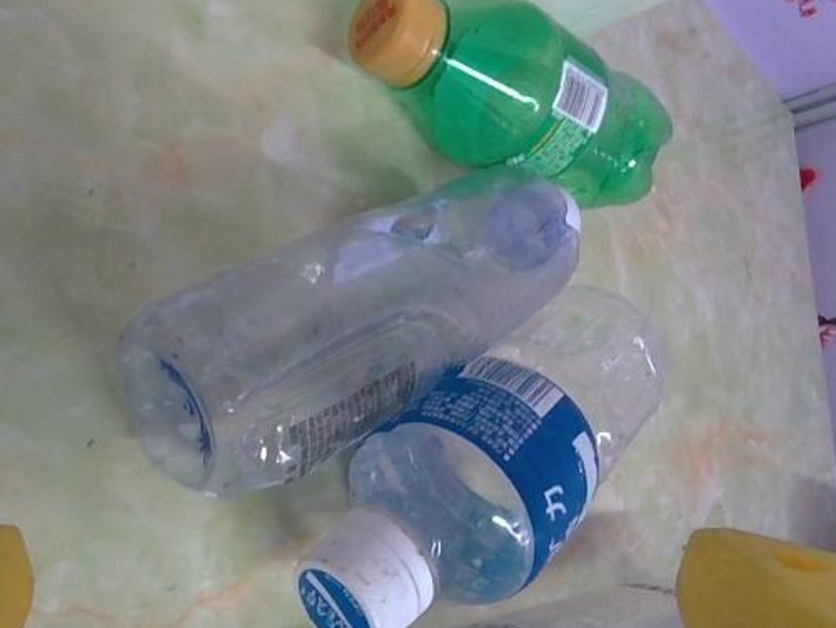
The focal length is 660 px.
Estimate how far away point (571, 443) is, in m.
0.189
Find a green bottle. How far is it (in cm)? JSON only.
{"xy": [496, 82], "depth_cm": 22.2}
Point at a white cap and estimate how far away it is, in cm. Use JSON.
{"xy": [366, 582], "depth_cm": 15.5}
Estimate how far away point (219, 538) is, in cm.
18.0
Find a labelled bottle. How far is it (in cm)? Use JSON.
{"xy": [262, 369], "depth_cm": 13.9}
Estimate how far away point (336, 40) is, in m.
0.242
